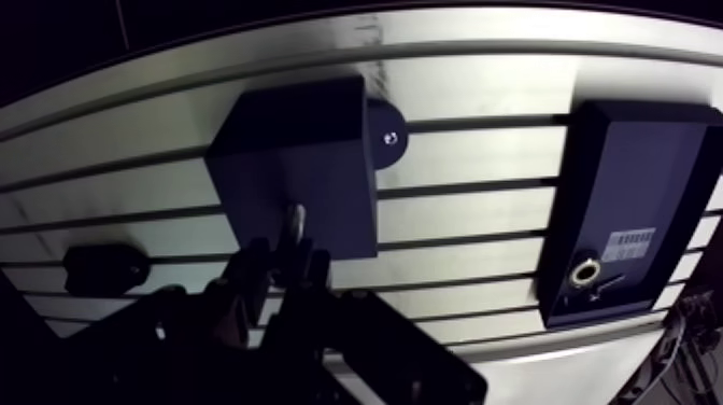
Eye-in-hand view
Is pixel (458, 334) in excess of 62 centimeters from the lens? Reply YES or NO.
NO.
From the camera, how far is pixel (5, 231)?
32.3 centimeters.
From where this photo was taken, how far away is pixel (284, 59)?
22.7 centimeters.
